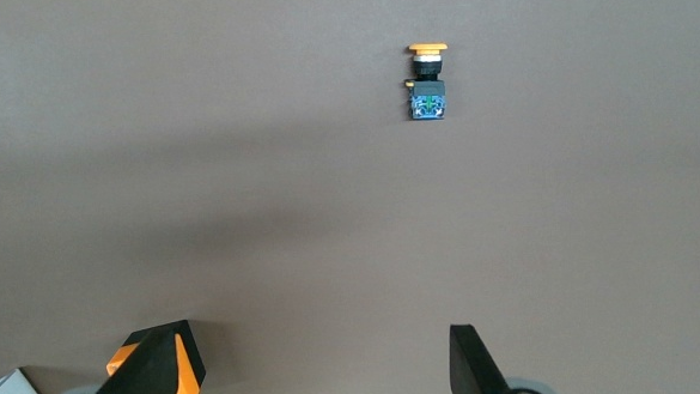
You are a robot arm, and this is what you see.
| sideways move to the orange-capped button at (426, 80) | Right by 3.9 in. |
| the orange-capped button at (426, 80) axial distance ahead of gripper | 12.8 in. |
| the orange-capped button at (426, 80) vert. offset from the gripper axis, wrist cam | Up by 4.3 in. |
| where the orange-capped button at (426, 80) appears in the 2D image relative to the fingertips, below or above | Above. |
